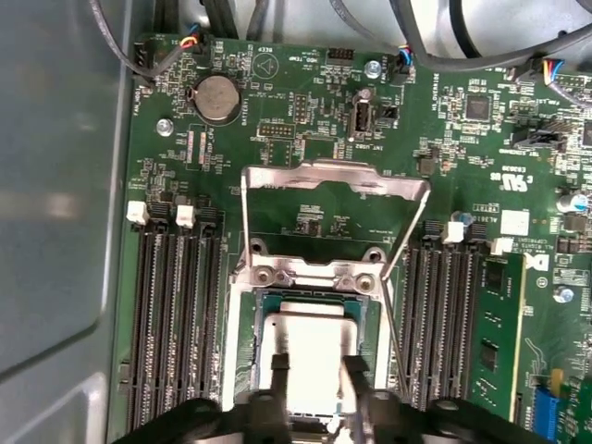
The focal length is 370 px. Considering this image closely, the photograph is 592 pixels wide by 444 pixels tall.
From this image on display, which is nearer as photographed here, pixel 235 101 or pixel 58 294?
pixel 58 294

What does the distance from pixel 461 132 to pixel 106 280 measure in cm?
17.7

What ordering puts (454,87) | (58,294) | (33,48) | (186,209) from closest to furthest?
(33,48) → (58,294) → (186,209) → (454,87)

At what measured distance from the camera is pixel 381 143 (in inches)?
6.77

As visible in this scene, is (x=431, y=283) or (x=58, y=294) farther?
(x=431, y=283)

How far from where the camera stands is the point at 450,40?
18.5 cm

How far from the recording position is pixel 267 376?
0.530ft

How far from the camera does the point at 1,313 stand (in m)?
0.10

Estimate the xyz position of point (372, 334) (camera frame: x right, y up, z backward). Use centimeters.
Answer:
(3.6, -5.0, -17.1)

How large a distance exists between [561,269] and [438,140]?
0.09 meters

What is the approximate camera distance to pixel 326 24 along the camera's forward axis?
185 mm

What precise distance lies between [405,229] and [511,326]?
2.39 inches

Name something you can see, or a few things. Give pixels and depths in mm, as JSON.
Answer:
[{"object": "cpu cover", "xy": [339, 176], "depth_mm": 114}]

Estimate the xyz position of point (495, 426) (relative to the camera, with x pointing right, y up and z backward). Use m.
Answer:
(0.051, -0.051, -0.092)

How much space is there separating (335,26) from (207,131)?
86mm

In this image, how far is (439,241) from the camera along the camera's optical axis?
0.16 m

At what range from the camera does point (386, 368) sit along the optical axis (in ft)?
0.56

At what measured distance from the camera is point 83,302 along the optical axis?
146 millimetres
